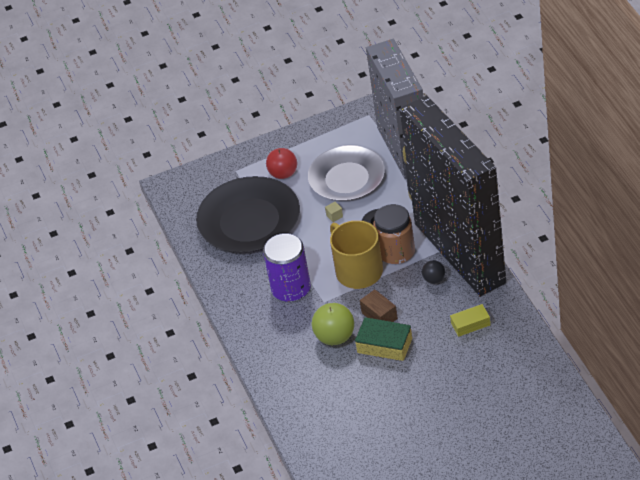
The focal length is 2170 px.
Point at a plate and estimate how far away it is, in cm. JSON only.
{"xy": [346, 172], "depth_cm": 416.0}
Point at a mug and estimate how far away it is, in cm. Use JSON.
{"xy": [356, 254], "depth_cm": 389.1}
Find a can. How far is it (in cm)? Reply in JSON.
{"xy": [287, 267], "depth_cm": 388.2}
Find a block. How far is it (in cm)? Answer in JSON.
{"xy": [470, 320], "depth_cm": 383.9}
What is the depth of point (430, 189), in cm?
388.1
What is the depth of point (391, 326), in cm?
383.5
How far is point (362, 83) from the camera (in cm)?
573.2
